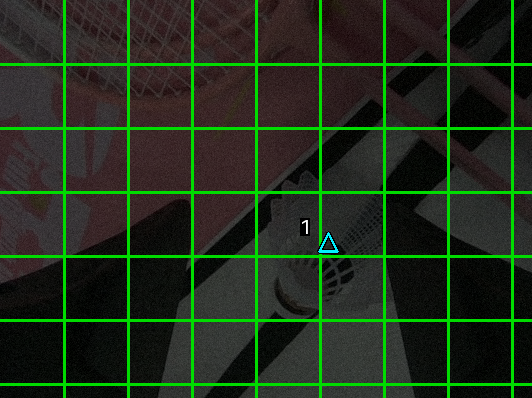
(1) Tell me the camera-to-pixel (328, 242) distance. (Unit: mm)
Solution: Looks like 216 mm.
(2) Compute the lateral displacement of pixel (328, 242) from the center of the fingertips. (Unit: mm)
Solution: Roughly 20 mm right.
